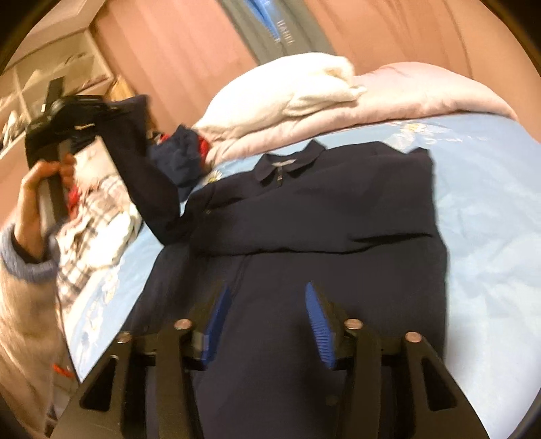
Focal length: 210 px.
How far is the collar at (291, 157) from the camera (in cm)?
42.8
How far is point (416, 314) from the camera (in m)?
0.126
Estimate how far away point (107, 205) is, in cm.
71.0
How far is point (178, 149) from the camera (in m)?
0.520
